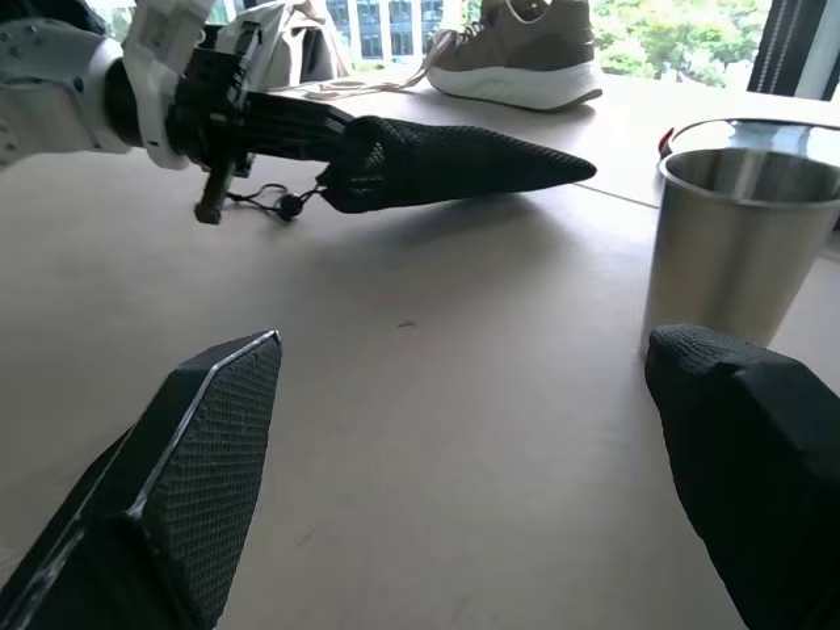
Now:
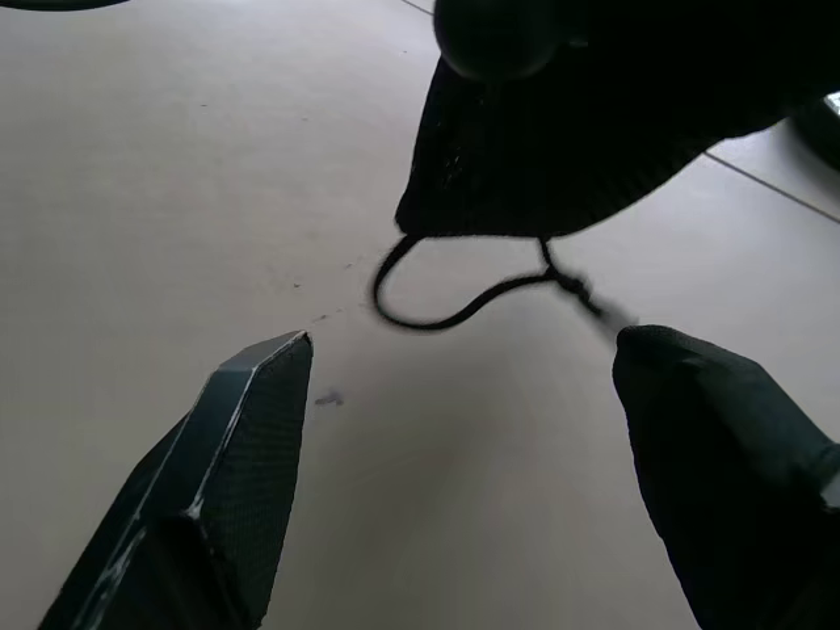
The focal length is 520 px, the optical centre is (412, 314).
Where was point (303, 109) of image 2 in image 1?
hidden
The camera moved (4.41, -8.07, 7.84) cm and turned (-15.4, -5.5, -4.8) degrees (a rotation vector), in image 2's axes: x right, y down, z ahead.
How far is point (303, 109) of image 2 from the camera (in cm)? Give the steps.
Same point in image 1: hidden, so can't triangulate
Estimated depth ≈ 26.9 cm
